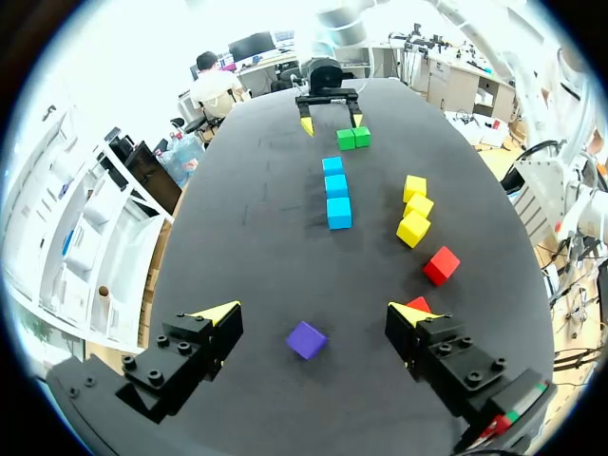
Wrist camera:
Work out how far the spot at (404, 227) is from the spot at (462, 273). (in mm) No need to be exact. Write numbers in words.
one hundred five millimetres
Which would the camera see as farther away: the spot at (239, 170) or the spot at (241, 279)?
the spot at (239, 170)
Depth to the spot at (346, 192), please. (in mm) No need to be exact. Write numbers in words.
two hundred seventy-eight millimetres
